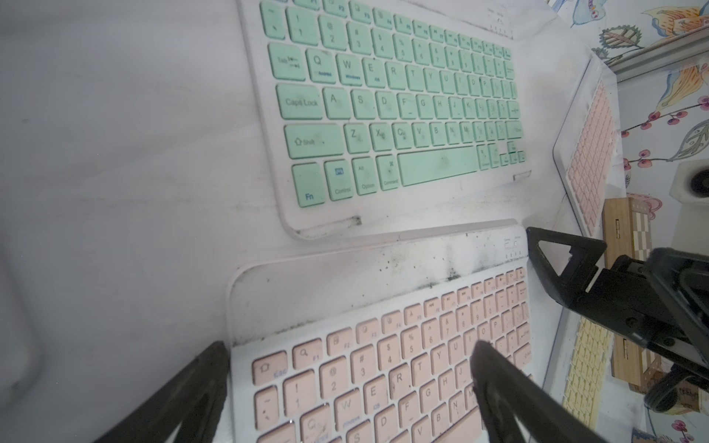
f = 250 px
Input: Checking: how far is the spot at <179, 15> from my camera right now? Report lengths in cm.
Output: about 9.4 centimeters
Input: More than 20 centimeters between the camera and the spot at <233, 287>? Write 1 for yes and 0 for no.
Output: 0
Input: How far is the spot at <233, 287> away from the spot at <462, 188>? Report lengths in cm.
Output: about 15.7 centimeters
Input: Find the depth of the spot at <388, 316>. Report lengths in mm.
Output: about 134 millimeters
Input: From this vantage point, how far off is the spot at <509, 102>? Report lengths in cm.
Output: about 22.7 centimeters
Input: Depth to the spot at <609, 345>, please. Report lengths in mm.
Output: about 341 millimeters
